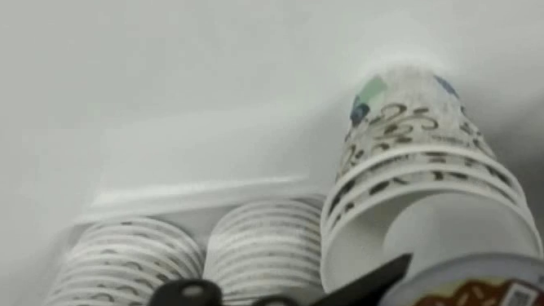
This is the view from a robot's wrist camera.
Comparing the surface at (416, 199) and the surface at (537, 48), the more distant object is the surface at (537, 48).
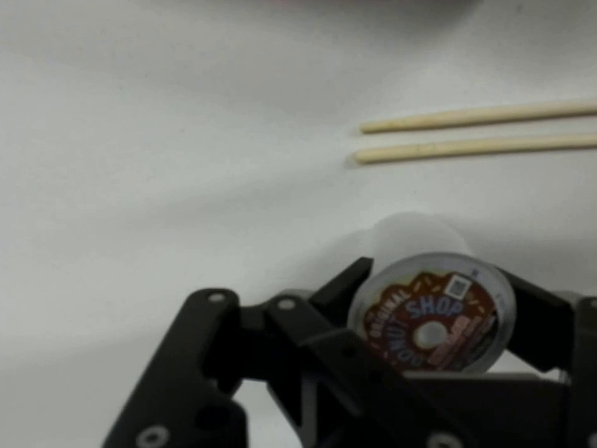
Comparing the surface at (78, 138) and the surface at (130, 355), the more distant object is the surface at (130, 355).
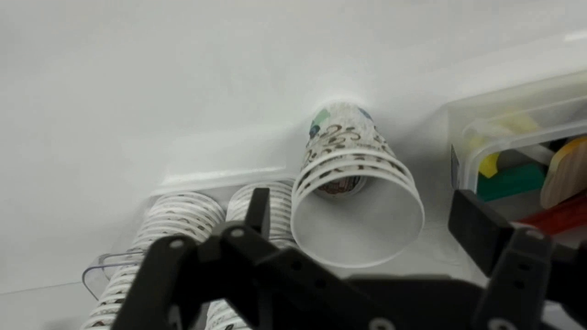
Comparing the surface at (389, 76) and the surface at (125, 210), the more distant object is the surface at (125, 210).
